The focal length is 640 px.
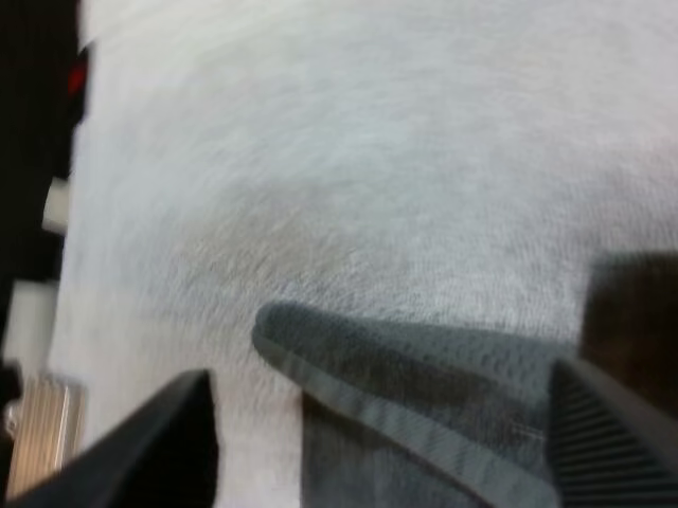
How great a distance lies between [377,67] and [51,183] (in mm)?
367

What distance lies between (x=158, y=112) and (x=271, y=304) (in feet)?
0.673

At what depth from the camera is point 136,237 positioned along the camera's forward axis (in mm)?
485

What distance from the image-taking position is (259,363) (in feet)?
1.237

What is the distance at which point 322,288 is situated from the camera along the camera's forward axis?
0.355 meters

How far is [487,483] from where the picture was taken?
0.270 m

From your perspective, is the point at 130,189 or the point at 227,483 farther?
the point at 130,189

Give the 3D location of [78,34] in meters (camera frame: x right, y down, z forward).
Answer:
(-0.244, -0.210, 0.594)

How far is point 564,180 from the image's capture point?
27.6 cm

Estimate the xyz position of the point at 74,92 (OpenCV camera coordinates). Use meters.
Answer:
(-0.244, -0.154, 0.583)

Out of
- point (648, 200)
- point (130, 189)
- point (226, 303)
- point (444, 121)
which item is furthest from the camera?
point (130, 189)

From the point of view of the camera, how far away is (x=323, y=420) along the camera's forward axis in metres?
0.338

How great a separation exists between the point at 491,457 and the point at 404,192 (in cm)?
13.6

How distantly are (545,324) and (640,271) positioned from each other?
0.141 feet

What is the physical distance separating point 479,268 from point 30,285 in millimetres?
446

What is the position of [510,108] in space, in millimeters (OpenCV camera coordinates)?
(75, -72, 298)

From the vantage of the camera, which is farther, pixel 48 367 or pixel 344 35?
pixel 48 367

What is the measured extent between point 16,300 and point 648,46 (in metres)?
0.550

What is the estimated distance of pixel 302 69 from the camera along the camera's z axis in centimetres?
39.5

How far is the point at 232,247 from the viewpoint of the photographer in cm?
41.1

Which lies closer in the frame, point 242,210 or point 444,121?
point 444,121

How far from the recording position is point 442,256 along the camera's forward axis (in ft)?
1.016

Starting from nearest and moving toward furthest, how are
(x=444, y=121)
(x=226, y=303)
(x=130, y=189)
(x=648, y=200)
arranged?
(x=648, y=200) < (x=444, y=121) < (x=226, y=303) < (x=130, y=189)
